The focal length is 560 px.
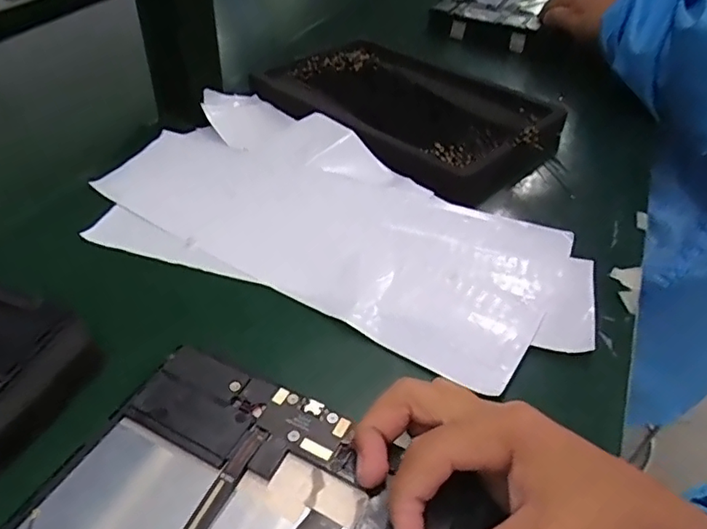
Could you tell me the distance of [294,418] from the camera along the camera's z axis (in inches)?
9.38

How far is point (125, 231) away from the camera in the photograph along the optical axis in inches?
14.27

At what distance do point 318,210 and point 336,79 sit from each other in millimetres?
186

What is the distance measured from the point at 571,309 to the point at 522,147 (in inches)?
6.15

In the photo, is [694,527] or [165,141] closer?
[694,527]

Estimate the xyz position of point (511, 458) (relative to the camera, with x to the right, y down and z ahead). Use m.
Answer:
(0.055, 0.068, 0.195)

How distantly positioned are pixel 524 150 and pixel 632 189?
0.119 m

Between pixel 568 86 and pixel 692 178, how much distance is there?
0.501 feet

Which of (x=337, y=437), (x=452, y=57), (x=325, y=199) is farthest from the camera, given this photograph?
(x=452, y=57)

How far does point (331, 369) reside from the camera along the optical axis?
29.5cm

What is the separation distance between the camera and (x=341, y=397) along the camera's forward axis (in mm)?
287

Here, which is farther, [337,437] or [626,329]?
[626,329]

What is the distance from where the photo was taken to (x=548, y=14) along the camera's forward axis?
599 mm

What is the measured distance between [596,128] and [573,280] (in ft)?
0.880

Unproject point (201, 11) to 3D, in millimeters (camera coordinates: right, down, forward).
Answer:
(-116, -193, 425)

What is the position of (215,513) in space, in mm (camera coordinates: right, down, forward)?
(-52, 94, 209)

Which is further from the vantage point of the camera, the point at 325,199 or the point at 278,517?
the point at 325,199

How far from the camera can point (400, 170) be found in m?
0.413

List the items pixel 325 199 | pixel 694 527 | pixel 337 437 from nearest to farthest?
pixel 694 527
pixel 337 437
pixel 325 199

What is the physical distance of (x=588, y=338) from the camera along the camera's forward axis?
0.295 metres

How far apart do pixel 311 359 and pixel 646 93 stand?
39.3cm

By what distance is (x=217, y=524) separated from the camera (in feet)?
0.679

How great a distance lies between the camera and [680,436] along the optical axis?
3.462ft
